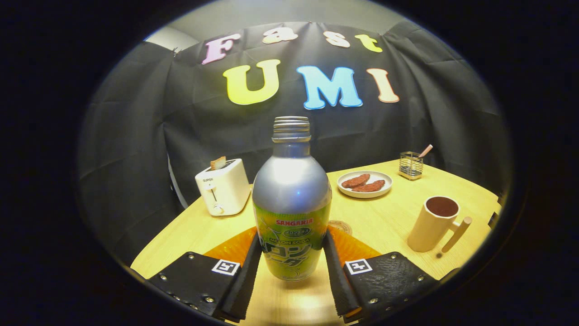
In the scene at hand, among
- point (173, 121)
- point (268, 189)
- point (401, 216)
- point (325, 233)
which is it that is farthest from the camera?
point (173, 121)

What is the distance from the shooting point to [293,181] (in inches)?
3.60

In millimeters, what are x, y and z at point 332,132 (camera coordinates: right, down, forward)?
(204, -214, 730)

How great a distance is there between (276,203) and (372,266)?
77 millimetres

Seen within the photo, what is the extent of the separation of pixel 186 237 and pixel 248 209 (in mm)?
228

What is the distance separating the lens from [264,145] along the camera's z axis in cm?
70.7

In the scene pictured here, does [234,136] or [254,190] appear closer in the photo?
[254,190]

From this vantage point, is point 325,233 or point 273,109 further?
point 273,109

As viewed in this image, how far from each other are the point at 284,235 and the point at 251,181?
2.235ft

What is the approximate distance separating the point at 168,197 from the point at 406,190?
1.11 meters

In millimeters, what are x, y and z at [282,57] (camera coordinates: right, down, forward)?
(-63, -709, 597)

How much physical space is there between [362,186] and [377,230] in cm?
22.0

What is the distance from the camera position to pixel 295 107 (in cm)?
67.8

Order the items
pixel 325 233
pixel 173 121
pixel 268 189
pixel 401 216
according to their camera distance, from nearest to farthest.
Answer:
pixel 268 189 < pixel 325 233 < pixel 401 216 < pixel 173 121

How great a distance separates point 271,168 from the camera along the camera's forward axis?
9.8cm

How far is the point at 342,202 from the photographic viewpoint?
0.41 m

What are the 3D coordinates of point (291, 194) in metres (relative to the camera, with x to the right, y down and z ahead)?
(-0.001, 0.018, 0.089)

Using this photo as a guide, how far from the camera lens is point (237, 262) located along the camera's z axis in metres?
0.07

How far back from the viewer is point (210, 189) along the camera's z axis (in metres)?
0.36

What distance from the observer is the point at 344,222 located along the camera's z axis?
0.32 metres

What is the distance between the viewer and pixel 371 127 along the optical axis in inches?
29.46

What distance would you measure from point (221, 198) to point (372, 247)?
15.64 inches

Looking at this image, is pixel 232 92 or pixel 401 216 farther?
pixel 232 92
